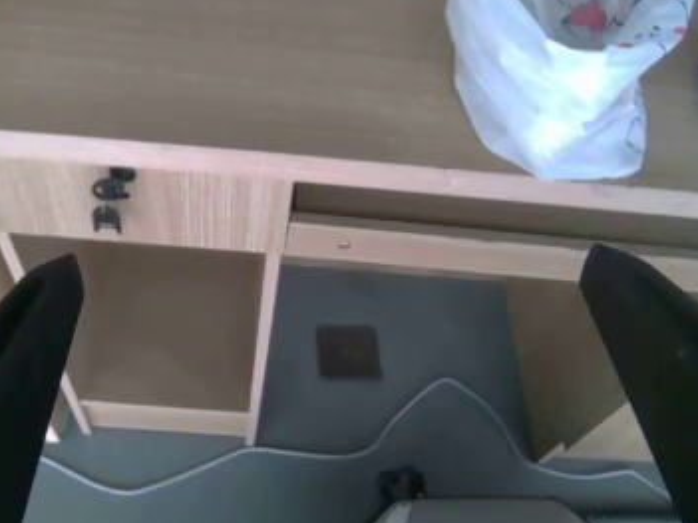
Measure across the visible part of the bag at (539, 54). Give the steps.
Actual span ≈ 15.3 cm
Edge pixels: (456, 54), (665, 54)
Span in the image = 665 − 456 = 209 px
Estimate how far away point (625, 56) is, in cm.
45.6
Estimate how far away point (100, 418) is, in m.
1.096
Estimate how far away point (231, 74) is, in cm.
56.1
